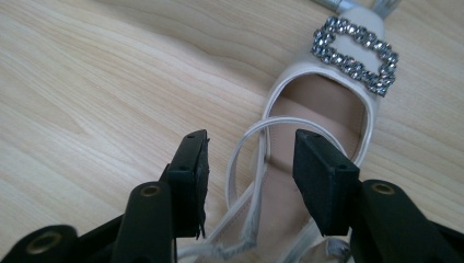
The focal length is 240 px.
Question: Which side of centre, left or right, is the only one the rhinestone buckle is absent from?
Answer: Left

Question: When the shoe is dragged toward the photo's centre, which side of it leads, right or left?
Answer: Left

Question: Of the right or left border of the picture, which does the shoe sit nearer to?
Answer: Right

